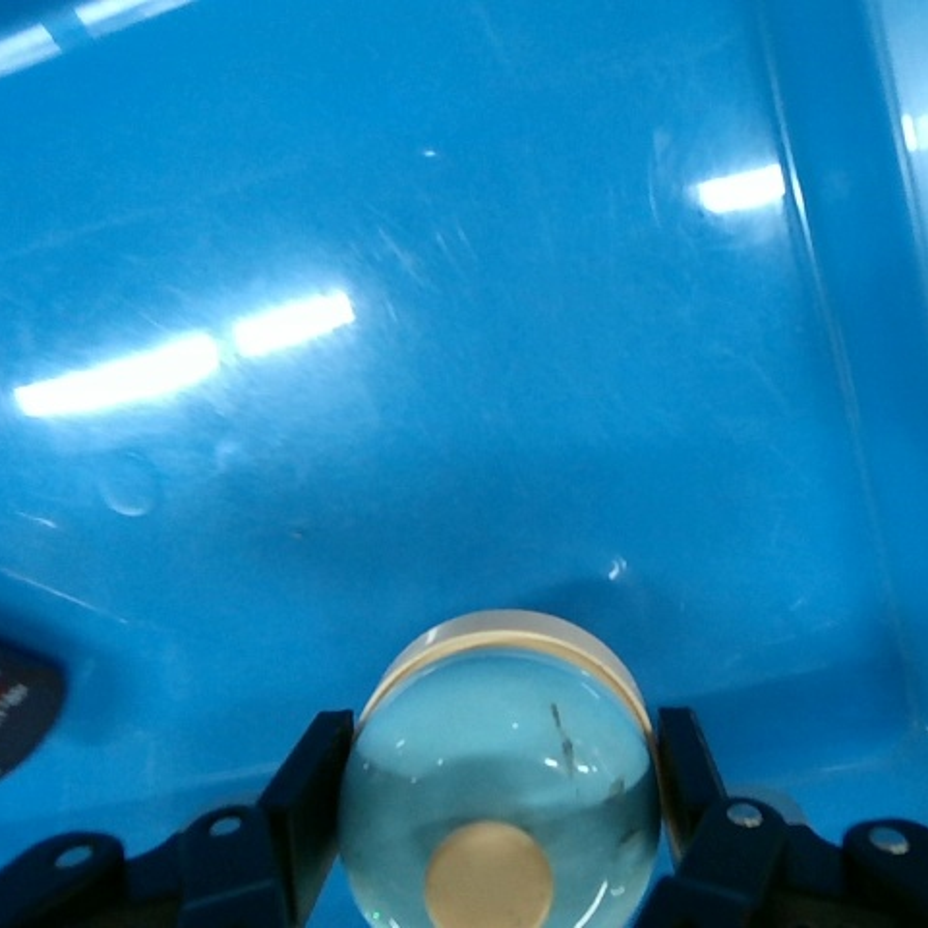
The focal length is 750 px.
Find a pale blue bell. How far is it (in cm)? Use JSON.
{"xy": [507, 774], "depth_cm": 11.7}
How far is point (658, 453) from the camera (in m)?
0.168
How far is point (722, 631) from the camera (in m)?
0.173
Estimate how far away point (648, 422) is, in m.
0.167
